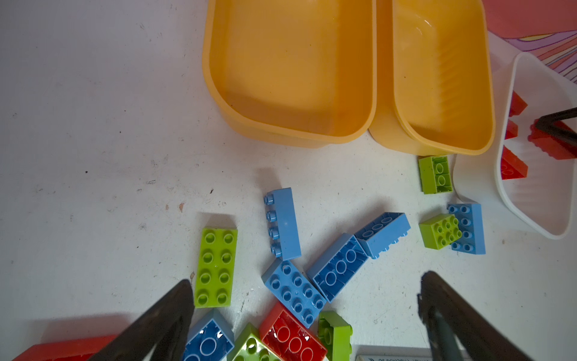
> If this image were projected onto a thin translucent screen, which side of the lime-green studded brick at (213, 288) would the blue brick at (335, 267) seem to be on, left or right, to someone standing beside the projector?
right
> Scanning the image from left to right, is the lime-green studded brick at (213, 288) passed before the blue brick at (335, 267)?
yes
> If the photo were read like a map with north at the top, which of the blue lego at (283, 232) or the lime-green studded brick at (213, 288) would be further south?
the lime-green studded brick
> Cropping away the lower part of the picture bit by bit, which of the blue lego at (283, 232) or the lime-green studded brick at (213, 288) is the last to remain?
the blue lego
